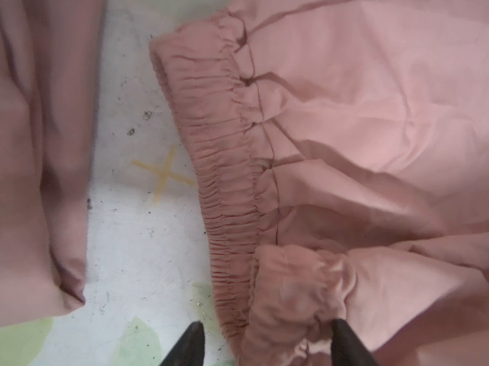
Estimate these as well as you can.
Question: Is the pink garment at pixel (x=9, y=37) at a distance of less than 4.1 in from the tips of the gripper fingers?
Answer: Nope

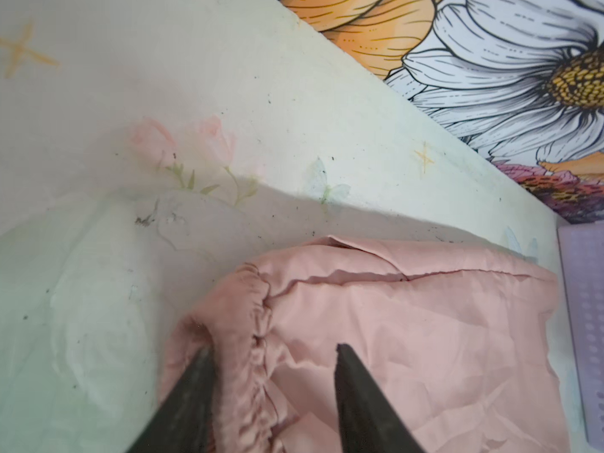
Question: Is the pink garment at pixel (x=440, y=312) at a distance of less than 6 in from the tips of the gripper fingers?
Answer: Nope

